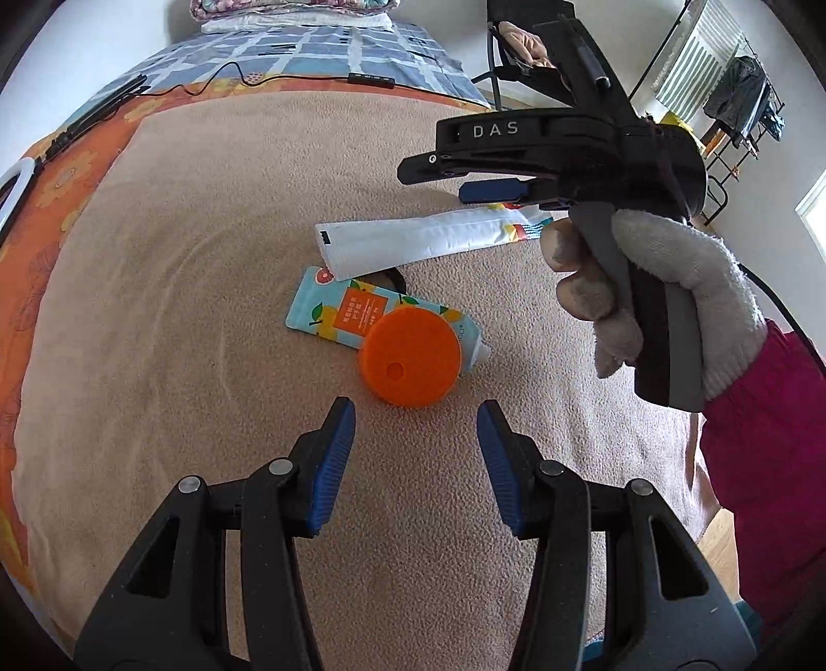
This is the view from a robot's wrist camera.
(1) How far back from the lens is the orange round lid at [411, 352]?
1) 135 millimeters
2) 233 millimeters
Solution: 1)
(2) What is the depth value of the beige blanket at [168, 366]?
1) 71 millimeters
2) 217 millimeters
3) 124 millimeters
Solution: 3)
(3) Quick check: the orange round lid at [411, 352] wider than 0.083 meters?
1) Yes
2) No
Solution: 2)
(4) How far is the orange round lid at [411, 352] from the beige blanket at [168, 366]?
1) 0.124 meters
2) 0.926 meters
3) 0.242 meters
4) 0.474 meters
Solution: 1)
